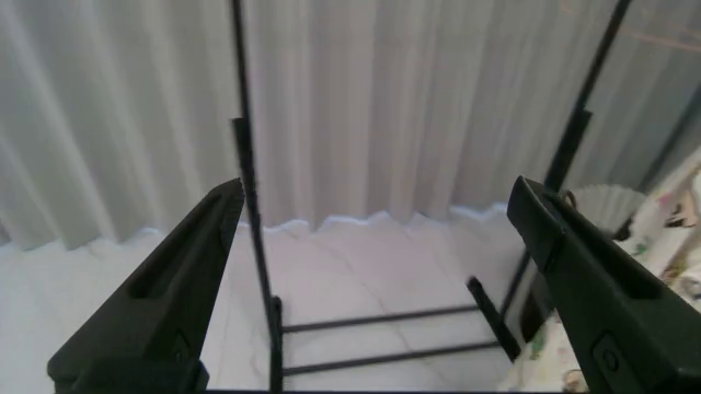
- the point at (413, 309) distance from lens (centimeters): 122.6
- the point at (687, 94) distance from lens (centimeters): 151.6
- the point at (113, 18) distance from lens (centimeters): 100.9
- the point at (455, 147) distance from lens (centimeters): 142.9
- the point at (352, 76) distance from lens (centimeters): 125.6
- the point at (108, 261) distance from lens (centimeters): 133.6
